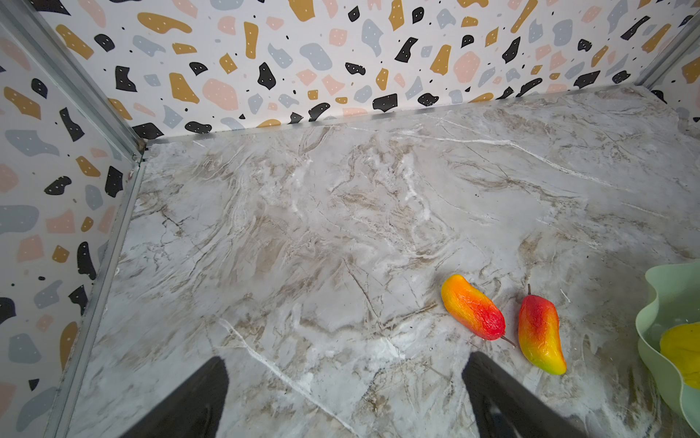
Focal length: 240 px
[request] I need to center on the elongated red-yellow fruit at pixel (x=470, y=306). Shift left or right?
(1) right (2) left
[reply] 1
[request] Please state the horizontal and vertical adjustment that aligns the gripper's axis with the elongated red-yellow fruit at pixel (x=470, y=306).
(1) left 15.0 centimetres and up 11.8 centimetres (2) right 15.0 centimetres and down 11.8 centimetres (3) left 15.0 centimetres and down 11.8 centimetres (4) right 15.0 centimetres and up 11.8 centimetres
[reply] 2
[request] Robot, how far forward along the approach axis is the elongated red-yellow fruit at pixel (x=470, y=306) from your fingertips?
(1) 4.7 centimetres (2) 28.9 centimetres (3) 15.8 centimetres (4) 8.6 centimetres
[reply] 3
